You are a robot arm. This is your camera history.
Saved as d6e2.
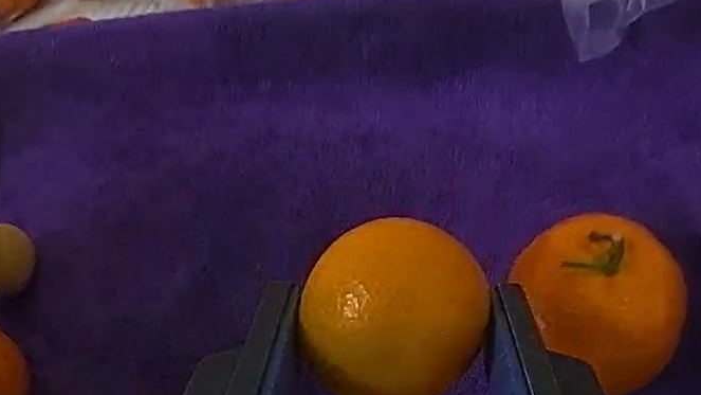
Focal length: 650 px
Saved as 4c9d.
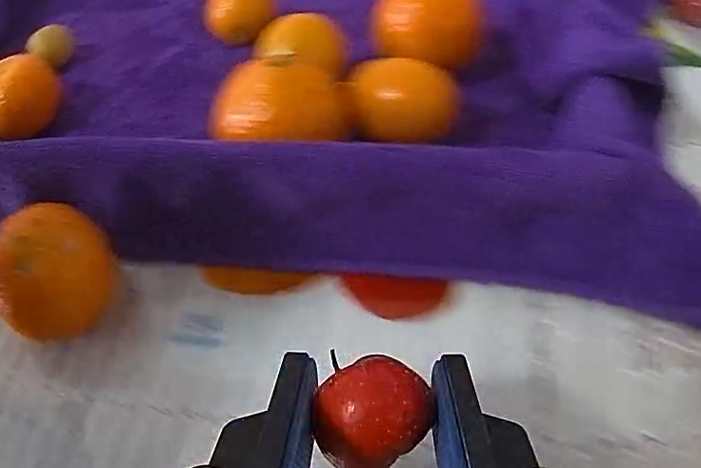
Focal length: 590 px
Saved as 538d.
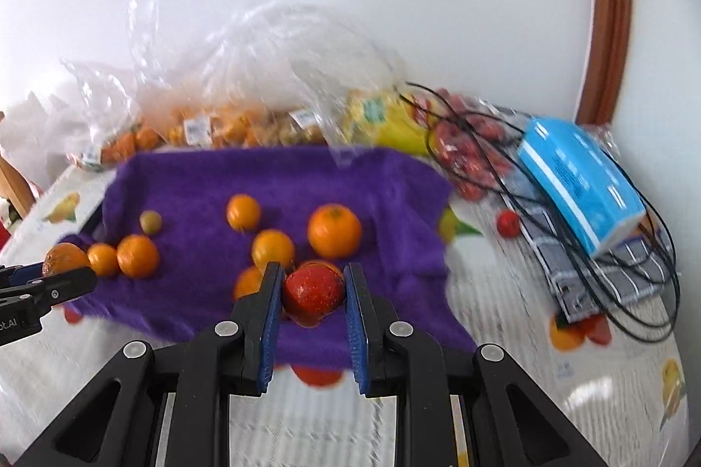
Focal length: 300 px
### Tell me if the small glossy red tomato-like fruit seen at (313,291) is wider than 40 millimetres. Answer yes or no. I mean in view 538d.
No

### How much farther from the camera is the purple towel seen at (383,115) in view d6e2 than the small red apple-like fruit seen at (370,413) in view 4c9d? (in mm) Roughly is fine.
123

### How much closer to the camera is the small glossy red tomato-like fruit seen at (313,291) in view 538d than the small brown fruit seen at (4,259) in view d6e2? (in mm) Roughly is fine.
84

